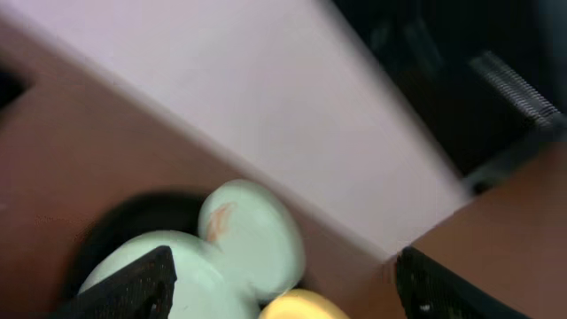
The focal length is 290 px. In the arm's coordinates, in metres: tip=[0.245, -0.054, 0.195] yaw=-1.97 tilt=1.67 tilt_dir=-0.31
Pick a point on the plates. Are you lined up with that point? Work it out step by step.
Plates: at (252, 235)
Going straight down, the gripper lands: below the picture
Error right in the picture ≈ 0.111 m
Error up in the picture ≈ 0.339 m
Picture right, in the arm's axes = (cos(yaw), sin(yaw)) = (cos(-1.97), sin(-1.97)) = (-0.389, -0.921)
Picture up, in the arm's axes = (-sin(yaw), cos(yaw)) = (0.921, -0.389)
Move = error right × picture right + error up × picture up = 0.111 × (-0.389, -0.921) + 0.339 × (0.921, -0.389) = (0.269, -0.234) m
New position = tip + move = (0.245, -0.054) + (0.269, -0.234) = (0.514, -0.288) m
Length of the move = √(0.269² + (-0.234)²) = 0.357 m
Lined up (within 0.02 m)? 0.357 ≥ 0.02, so no
